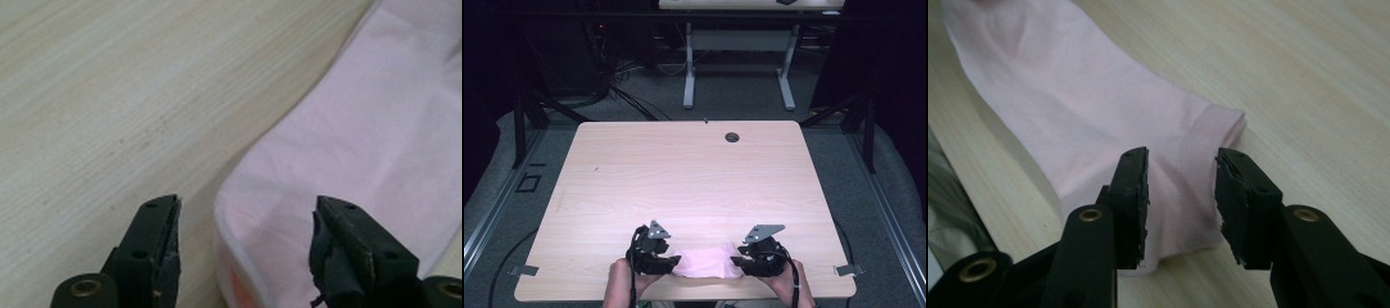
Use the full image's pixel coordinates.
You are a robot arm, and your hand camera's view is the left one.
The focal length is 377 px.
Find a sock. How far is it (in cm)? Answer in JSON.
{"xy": [367, 156], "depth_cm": 16.1}
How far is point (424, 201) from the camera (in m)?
0.158
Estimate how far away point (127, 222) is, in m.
0.148
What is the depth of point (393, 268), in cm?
7.0
